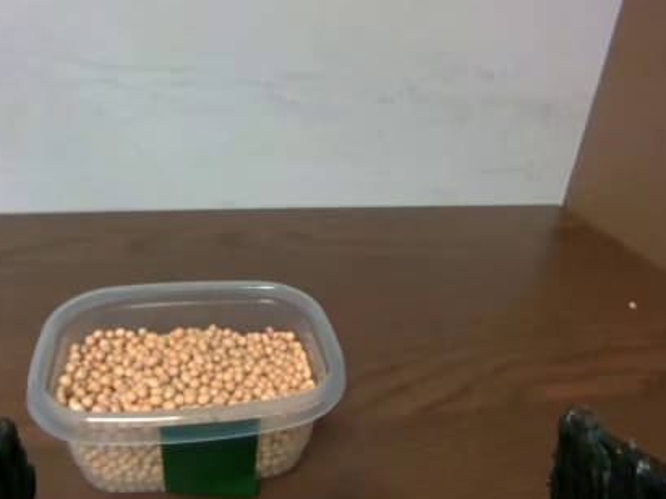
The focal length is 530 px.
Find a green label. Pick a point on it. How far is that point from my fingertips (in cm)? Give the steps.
Where the fingertips would meet: at (280, 482), depth ≈ 9.5 cm
Green label: at (209, 464), depth ≈ 25.9 cm
Ahead = object depth - fingertip depth = 25.9 - 9.5 = 16.4 cm
Right of the fingertips ≈ -3.5 cm
Down from the fingertips ≈ 5.2 cm
Total distance = sqrt(ahead^2 + right^2 + down^2) = sqrt(16.4^2 + (-3.5)^2 + 5.2^2) = 17.6 cm
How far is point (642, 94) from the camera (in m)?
0.570
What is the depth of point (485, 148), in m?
0.636
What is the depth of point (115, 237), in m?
0.541
